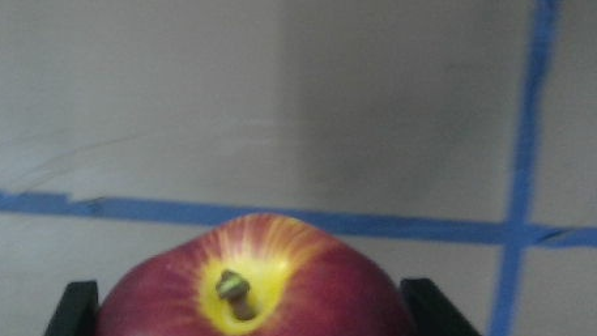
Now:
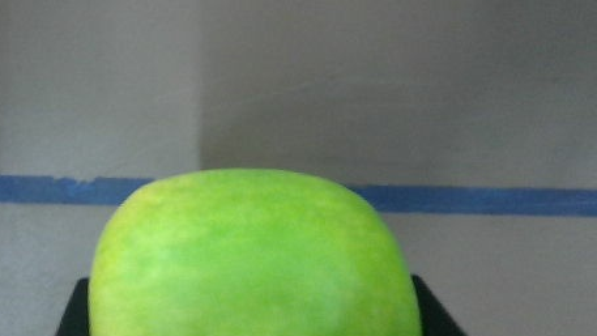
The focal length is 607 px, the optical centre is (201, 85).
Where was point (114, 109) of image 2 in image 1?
[38, 136]
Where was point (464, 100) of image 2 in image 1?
[323, 139]
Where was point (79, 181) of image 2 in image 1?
[9, 194]
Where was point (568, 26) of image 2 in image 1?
[410, 82]
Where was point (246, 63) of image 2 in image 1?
[145, 103]
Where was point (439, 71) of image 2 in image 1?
[303, 115]
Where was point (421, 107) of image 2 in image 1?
[288, 144]
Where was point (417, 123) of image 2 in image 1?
[285, 157]
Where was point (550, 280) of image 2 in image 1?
hidden
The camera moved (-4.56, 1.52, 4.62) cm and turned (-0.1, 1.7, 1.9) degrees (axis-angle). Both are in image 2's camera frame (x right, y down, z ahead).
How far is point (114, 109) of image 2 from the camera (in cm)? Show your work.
Same point in image 1: (38, 136)
Lens distortion: small
Without the rotation = (38, 136) rotated by (0.1, -1.7, -1.9) degrees = (20, 141)
Parallax in x = 20 - 114 = -94 px
Pixels from centre = 20 - 201 = -181 px
Depth = (focal length * move right - pixels from centre * move ahead) / parallax = (607 * (-4.56) - (-181) * 4.62) / (-94) = (-2767.92 - (-836.22)) / (-94) = -1931.7 / (-94) = 20.6 cm
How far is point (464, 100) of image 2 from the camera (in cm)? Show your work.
Same point in image 1: (323, 139)
Lens distortion: small
Without the rotation = (323, 139) rotated by (0.1, -1.7, -1.9) degrees = (306, 134)
Parallax in x = 306 - 464 = -158 px
Pixels from centre = 306 - 201 = 105 px
Depth = (focal length * move right - pixels from centre * move ahead) / parallax = (607 * (-4.56) - 105 * 4.62) / (-158) = (-2767.92 - 485.1) / (-158) = -3253.02 / (-158) = 20.6 cm
